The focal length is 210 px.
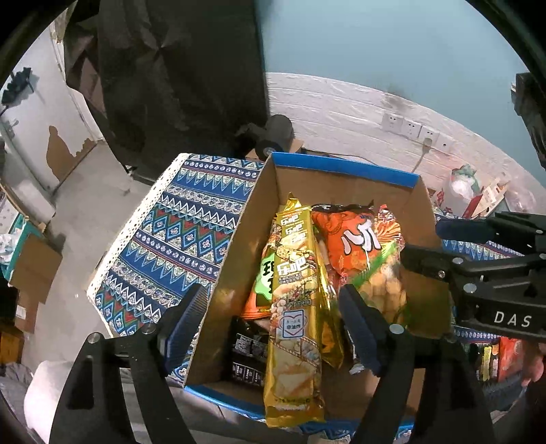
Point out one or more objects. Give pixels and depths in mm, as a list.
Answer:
- green label [266, 279]: 255 mm

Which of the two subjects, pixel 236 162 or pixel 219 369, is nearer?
pixel 219 369

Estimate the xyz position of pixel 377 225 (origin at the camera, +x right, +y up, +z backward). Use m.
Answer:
(0.145, 0.007, -0.260)

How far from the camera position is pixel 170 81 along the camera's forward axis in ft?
1.21

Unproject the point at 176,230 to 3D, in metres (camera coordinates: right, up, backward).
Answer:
(-0.177, 0.001, -0.361)

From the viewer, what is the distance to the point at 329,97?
70.4cm

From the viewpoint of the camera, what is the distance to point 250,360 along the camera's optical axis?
0.20 metres

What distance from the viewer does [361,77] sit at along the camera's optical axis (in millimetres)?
570

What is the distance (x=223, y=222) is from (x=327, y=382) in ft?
0.99

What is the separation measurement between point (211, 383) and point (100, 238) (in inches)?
43.51

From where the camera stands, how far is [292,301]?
163 mm

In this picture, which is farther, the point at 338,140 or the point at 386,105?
the point at 338,140

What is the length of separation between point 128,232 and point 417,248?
1.474ft

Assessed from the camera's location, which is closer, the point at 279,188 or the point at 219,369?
the point at 219,369

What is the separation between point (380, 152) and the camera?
0.81m

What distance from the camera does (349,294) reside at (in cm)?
10.0

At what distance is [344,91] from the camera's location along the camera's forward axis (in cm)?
65.3

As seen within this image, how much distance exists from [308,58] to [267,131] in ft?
1.17
